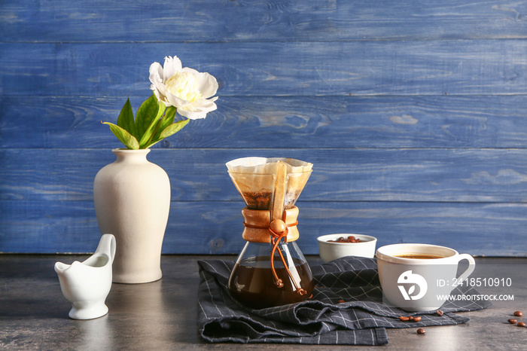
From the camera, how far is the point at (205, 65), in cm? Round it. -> 160 centimeters
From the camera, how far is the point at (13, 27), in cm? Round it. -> 160 centimeters
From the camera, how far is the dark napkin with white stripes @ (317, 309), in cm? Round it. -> 112 centimeters
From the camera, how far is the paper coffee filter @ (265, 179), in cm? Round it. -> 111 centimeters
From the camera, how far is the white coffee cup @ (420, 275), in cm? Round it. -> 111 centimeters
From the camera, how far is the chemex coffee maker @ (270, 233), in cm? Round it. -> 112 centimeters
